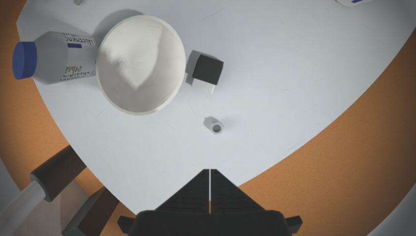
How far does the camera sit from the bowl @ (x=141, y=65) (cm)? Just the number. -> 16
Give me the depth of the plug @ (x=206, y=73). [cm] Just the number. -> 15
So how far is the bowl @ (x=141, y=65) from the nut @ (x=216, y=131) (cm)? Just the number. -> 11
